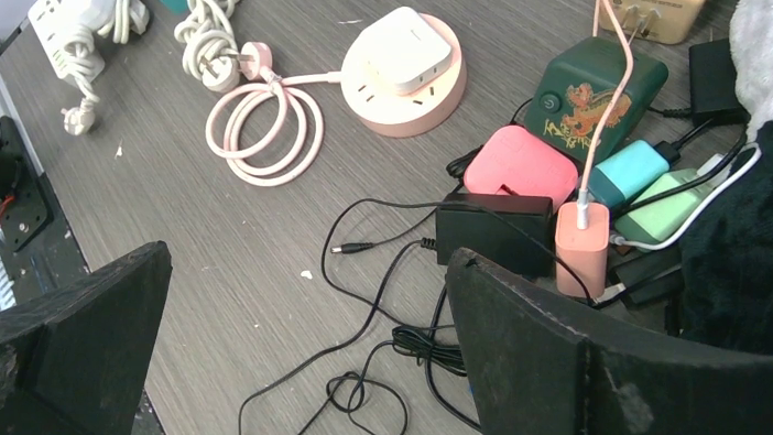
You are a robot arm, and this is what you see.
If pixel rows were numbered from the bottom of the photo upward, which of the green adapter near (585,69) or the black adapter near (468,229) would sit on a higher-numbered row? the green adapter
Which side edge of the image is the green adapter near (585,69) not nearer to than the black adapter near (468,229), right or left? left
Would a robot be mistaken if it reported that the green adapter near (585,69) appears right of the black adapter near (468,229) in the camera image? no
